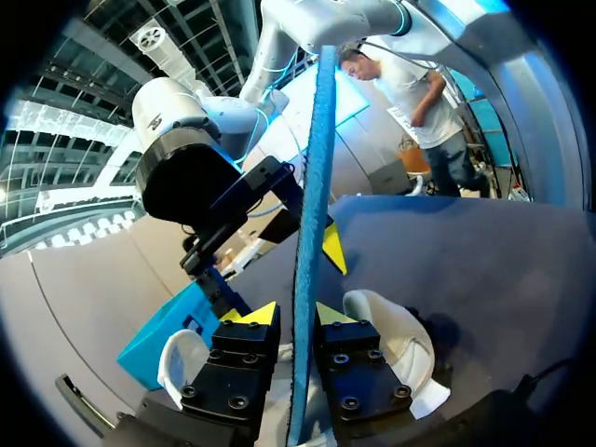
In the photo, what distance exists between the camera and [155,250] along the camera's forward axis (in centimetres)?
198.9

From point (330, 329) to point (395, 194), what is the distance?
4.778 ft

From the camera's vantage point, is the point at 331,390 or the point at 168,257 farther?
the point at 168,257

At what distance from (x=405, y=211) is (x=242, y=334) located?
431 millimetres

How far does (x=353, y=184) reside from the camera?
6.576 feet

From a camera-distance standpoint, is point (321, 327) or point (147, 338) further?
point (147, 338)

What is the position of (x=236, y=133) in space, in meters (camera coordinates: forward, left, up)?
(0.273, 0.095, 0.148)

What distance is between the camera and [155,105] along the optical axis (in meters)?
0.158

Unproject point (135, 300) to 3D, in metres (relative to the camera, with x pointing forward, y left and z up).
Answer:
(1.436, 1.676, -0.751)

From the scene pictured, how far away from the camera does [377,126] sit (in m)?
1.767

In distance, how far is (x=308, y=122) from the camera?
1.670 metres

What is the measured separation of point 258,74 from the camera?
0.403m

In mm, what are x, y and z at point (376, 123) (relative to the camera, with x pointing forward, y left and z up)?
(1766, -856, 1119)

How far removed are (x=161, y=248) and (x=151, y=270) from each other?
331mm

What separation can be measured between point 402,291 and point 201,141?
0.273 m

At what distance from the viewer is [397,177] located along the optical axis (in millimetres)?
1262

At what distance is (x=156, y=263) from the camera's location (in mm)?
1956

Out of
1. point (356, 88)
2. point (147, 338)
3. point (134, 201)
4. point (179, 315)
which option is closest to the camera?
point (147, 338)

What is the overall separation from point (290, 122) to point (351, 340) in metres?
1.962

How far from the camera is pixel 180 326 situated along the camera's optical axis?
35.9 centimetres

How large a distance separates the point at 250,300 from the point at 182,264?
1.409 ft

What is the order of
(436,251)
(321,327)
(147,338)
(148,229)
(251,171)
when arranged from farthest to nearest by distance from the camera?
(148,229) → (147,338) → (436,251) → (251,171) → (321,327)

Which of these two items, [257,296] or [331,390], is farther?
[257,296]
